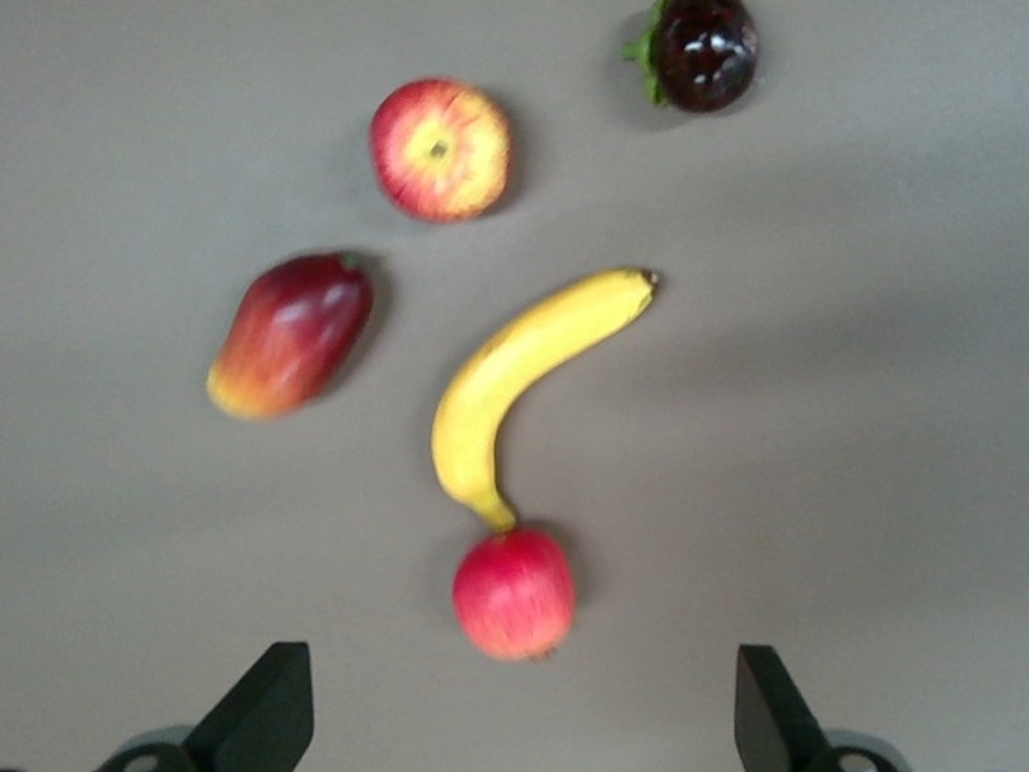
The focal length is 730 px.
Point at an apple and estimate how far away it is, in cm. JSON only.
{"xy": [439, 150], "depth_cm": 36.9}
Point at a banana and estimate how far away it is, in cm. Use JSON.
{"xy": [517, 377], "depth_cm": 42.9}
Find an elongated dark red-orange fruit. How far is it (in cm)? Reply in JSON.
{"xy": [289, 334], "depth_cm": 41.0}
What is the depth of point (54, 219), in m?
0.449
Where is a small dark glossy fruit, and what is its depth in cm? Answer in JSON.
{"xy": [701, 47], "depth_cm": 36.1}
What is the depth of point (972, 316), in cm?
44.0
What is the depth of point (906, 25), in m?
0.399
